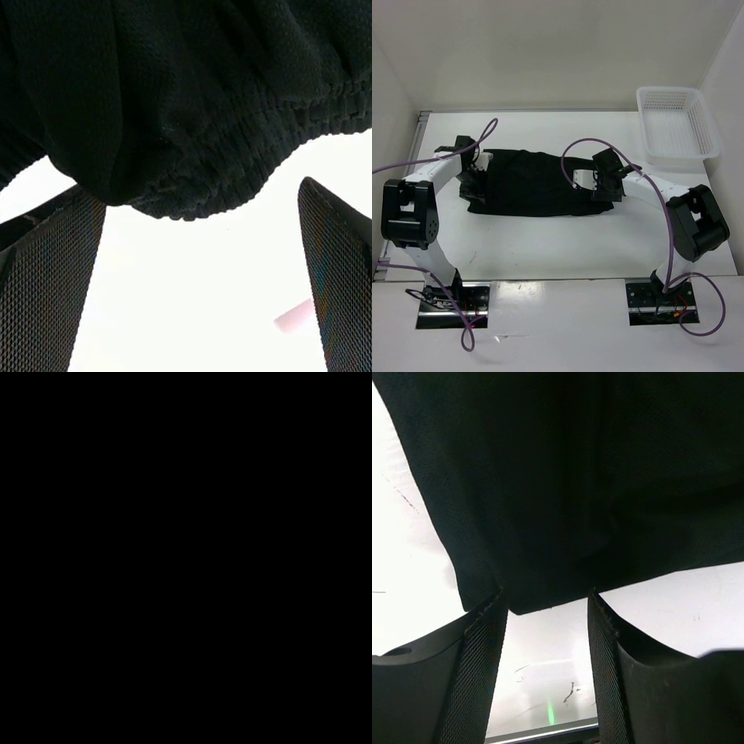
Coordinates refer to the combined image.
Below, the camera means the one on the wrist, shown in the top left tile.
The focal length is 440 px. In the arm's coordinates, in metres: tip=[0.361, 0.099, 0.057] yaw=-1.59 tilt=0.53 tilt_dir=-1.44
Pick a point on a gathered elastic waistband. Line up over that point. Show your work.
Gathered elastic waistband: at (298, 115)
Spot straight below the gripper: (201, 184)
Error right in the picture ≈ 0.032 m
Error up in the picture ≈ 0.025 m
Picture right, in the arm's axes = (cos(yaw), sin(yaw)) = (cos(-1.59), sin(-1.59)) = (-0.019, -1.000)
Picture up, in the arm's axes = (-sin(yaw), cos(yaw)) = (1.000, -0.019)
Move = error right * picture right + error up * picture up = 0.032 * (-0.019, -1.000) + 0.025 * (1.000, -0.019) = (0.024, -0.032) m
Goal = tip + move = (0.361, 0.099) + (0.024, -0.032) = (0.385, 0.067) m
Distance to move = sqrt(0.024^2 + (-0.032)^2) = 0.040 m
Already lined up (within 0.02 m)? 0.040 >= 0.02, so no
